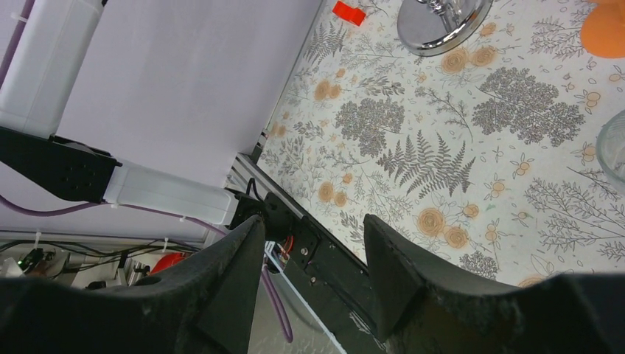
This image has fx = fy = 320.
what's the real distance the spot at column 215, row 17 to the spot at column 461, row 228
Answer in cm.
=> 65.3 cm
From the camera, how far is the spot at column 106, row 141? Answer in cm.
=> 68.6 cm
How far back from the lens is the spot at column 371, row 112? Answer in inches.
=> 22.1 in
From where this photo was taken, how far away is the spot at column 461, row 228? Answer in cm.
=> 41.2 cm
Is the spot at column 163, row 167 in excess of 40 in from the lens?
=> No
